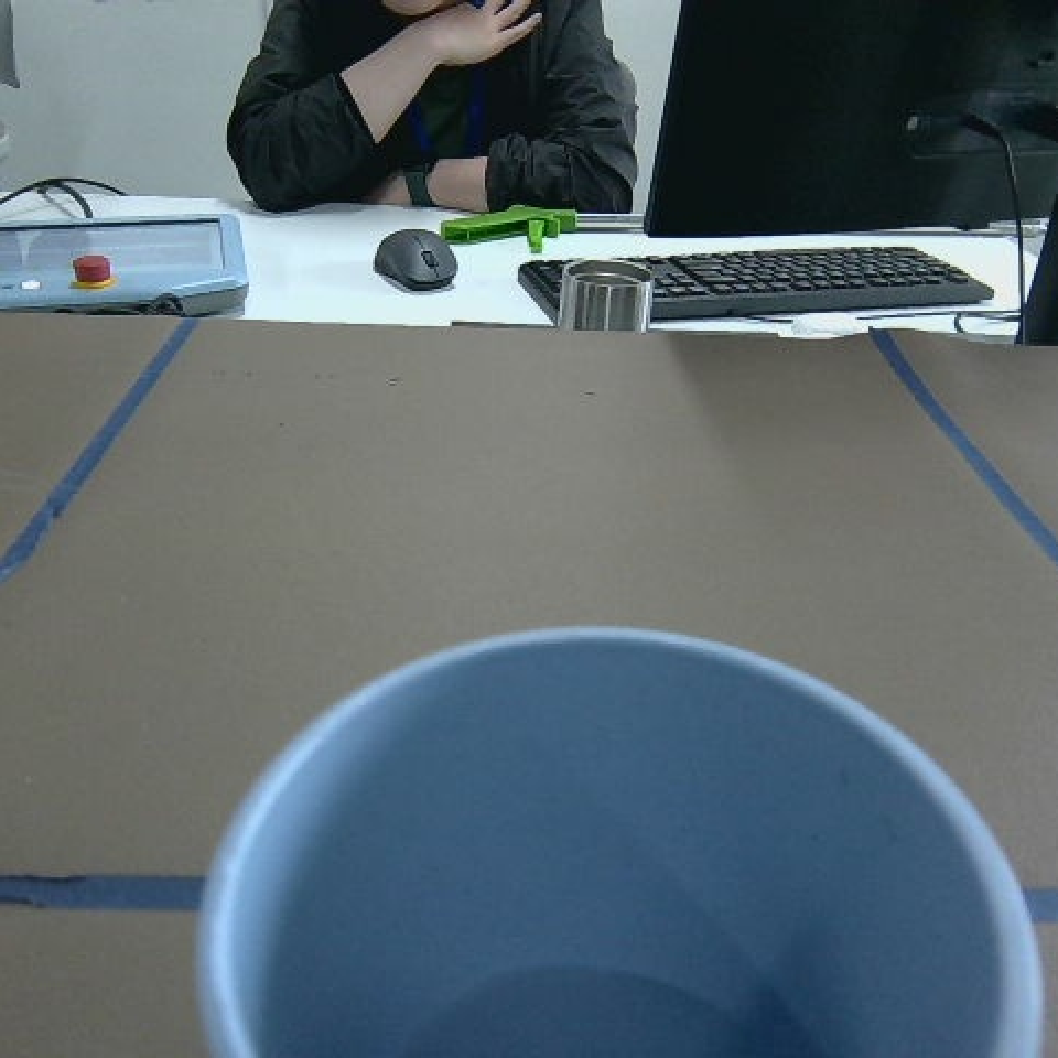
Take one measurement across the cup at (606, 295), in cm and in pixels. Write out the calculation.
Actual span ≈ 5.6 cm
Opposite edges: (560, 295), (651, 295)
Span in the image = 651 - 560 = 91 px
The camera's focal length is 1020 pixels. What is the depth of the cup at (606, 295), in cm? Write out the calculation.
Distance = focal length * actual span / span in the image = 1020 * 5.6 / 91 = 62.8 cm
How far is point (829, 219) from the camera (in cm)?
68.0
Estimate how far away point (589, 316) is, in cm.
62.5
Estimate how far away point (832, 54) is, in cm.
61.4
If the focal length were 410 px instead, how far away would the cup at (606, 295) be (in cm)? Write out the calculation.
Distance = focal length * actual span / span in the image = 410 * 5.6 / 91 = 25.2 cm
